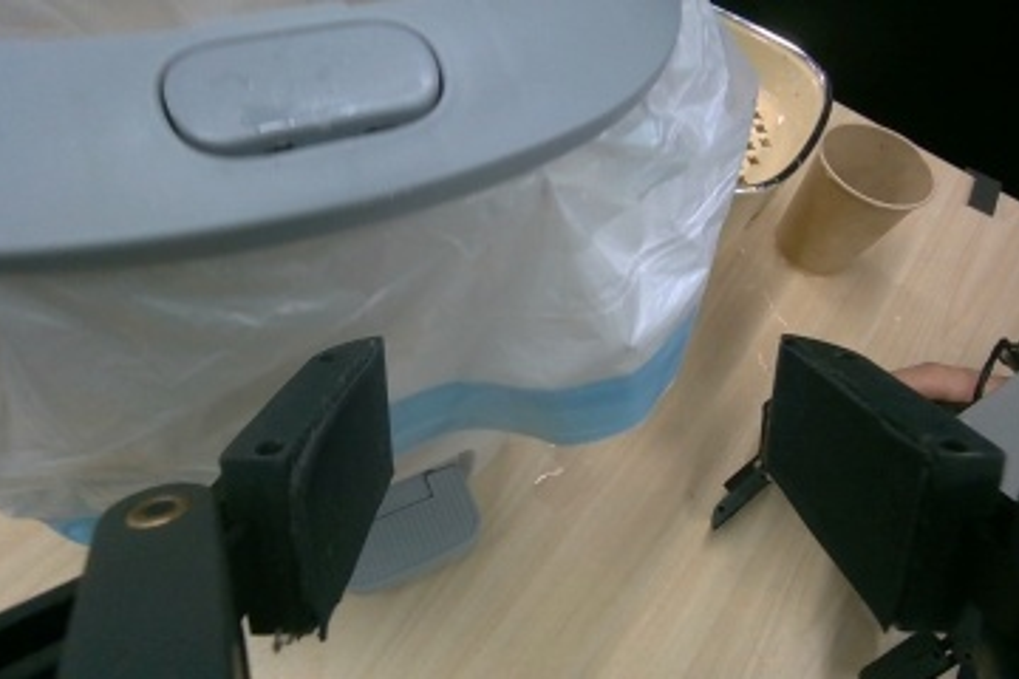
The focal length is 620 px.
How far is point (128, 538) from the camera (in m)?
0.06
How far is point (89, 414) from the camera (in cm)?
10.6
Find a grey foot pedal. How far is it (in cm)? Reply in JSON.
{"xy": [425, 521], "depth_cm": 27.5}
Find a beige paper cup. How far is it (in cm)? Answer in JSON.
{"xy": [867, 176], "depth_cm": 40.2}
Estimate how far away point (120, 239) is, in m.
0.08
